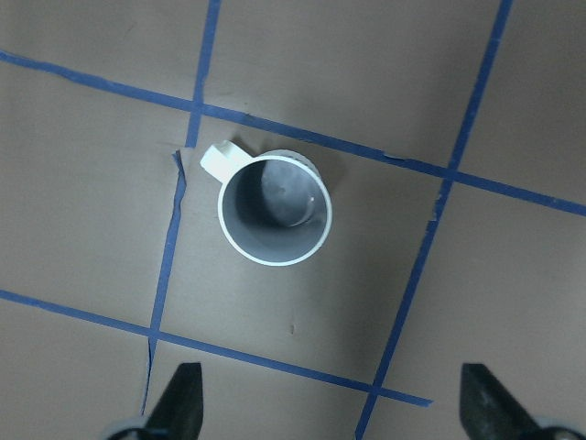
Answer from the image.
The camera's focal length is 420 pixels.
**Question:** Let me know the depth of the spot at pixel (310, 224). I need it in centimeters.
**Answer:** 35.8 cm.

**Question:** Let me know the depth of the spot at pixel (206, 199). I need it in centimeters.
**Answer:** 35.9 cm.

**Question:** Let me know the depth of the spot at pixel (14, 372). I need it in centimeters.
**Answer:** 41.0 cm.

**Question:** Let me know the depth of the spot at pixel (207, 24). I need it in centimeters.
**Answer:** 32.3 cm.

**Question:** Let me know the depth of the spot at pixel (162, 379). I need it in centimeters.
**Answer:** 40.7 cm.

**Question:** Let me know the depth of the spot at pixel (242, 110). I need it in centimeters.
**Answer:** 33.9 cm.

